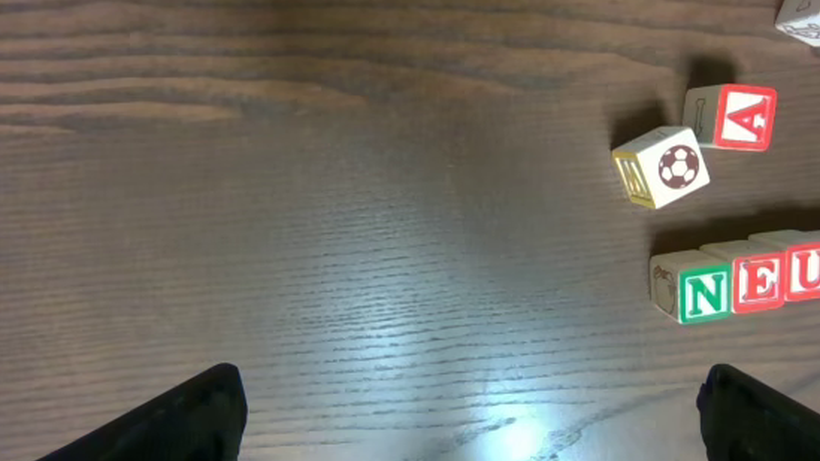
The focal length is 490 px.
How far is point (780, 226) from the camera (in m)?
0.278
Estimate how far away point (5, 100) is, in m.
0.219
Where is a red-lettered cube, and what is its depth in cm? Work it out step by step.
Pixel: (728, 109)
Edge pixels: (725, 149), (732, 83)
Apparent size = sqrt((732 - 725)^2 + (149 - 83)^2) = 66 px
Actual size ≈ 3.1 cm
Depth = focal length * actual size / apparent size = 490 * 3.1 / 66 = 23.0 cm
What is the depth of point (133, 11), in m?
0.219
